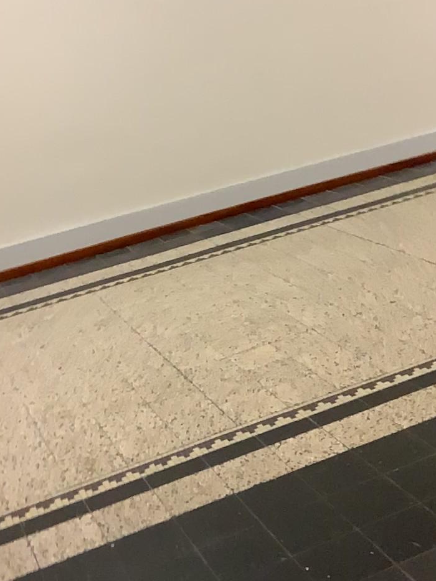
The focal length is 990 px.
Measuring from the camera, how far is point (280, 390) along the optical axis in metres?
3.67

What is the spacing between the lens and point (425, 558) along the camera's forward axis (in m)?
2.53

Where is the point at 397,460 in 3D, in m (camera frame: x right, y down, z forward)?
(0.54, 0.51, 3.02)

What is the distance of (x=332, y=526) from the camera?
276 centimetres

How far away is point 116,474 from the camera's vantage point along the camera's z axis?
3307 millimetres

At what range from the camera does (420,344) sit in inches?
150

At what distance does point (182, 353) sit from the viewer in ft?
13.8

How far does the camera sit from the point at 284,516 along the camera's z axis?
285cm

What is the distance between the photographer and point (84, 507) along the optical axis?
10.3ft

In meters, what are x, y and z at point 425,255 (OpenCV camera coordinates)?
(1.00, -0.17, 4.75)

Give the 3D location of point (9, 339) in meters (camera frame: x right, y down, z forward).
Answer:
(-1.01, 0.24, 4.87)

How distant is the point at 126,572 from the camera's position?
109 inches
